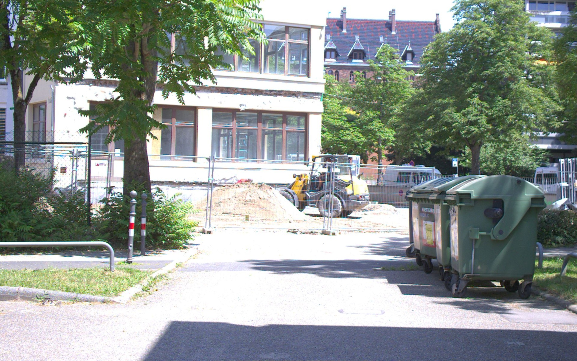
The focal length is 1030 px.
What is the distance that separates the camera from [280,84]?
161ft

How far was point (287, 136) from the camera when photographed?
4937 centimetres

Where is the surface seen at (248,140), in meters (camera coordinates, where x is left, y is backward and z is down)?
(2.18, -58.42, -2.02)

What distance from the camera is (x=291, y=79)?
4937 cm

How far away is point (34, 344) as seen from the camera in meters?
8.42

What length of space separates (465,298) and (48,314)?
4849mm

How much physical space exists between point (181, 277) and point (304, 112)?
36187 millimetres

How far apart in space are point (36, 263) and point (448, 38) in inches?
1827

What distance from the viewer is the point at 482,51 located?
63787mm

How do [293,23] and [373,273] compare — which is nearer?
[373,273]

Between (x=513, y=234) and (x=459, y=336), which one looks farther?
(x=513, y=234)

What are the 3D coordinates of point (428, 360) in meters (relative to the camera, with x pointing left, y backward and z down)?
(-1.12, -8.13, 1.44)

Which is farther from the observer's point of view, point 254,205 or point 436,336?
point 254,205

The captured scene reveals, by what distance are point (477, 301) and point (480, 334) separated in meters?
2.75

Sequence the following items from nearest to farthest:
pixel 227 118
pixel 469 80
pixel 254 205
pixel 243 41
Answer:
pixel 243 41 → pixel 254 205 → pixel 227 118 → pixel 469 80

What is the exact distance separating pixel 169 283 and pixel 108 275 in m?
0.96

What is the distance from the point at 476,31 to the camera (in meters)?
57.3

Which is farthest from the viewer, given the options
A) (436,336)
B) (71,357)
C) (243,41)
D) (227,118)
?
(227,118)

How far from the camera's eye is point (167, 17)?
1863 cm

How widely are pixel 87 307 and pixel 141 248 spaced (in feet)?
24.7

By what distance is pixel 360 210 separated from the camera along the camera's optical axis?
135 feet

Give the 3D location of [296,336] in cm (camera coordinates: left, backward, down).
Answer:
(-9, -912, 140)

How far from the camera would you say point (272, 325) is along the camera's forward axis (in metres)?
9.67
